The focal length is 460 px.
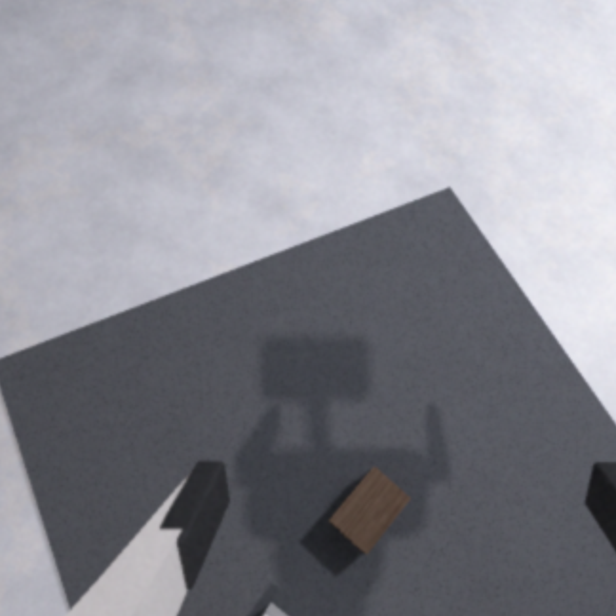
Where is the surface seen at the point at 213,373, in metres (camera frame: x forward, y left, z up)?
(0.375, 0.073, -0.055)

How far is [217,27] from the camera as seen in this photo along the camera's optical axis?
56.2 cm

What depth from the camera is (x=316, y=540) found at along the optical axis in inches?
12.41

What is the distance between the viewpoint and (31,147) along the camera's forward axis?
0.481 m

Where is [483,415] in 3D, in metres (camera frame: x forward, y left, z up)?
(0.356, -0.146, -0.090)

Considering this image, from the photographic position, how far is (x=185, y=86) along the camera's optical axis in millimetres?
521

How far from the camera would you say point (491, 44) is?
564mm

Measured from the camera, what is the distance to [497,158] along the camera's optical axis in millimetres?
484

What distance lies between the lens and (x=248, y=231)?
441 mm

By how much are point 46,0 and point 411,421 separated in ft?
1.928

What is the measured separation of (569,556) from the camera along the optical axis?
0.304 metres
